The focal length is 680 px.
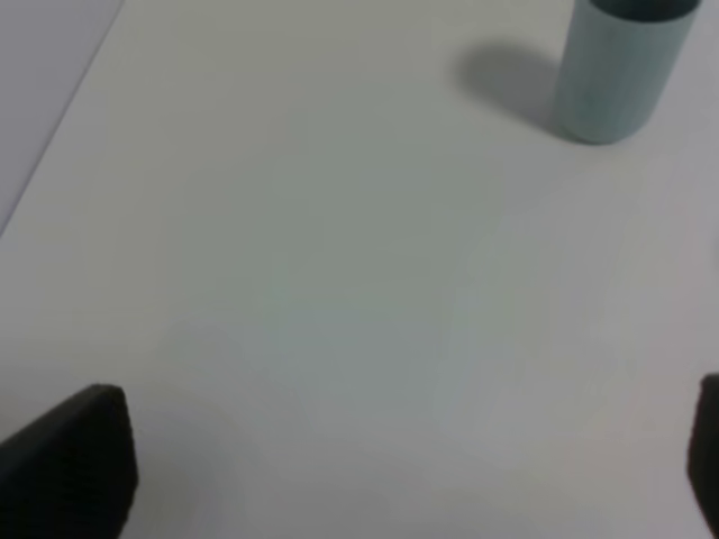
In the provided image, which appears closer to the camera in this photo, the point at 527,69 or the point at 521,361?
the point at 521,361

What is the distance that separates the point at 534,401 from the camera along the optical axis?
331 millimetres

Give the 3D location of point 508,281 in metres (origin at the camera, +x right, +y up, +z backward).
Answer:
(0.082, -0.009, -0.374)

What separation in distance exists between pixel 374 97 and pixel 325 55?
0.196 ft

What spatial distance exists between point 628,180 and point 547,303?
105 mm

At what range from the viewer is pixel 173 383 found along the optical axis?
0.35 metres

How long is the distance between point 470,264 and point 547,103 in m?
0.14

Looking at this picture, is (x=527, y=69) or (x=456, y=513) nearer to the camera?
(x=456, y=513)

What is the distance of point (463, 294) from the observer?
1.215 ft

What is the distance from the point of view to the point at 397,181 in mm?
424

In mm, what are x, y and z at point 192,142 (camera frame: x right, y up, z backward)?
(-110, 82, -456)

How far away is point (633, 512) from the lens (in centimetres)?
29.6

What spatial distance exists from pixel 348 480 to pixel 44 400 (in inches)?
6.25

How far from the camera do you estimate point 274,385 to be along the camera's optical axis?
0.34 metres

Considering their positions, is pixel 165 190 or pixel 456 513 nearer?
pixel 456 513

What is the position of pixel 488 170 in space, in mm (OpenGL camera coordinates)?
(80, 59, -424)

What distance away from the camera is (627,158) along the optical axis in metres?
0.42

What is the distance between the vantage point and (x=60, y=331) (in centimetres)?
37.0

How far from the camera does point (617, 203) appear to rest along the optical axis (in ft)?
1.32

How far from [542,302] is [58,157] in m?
0.32

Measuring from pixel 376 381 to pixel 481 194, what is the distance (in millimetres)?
139
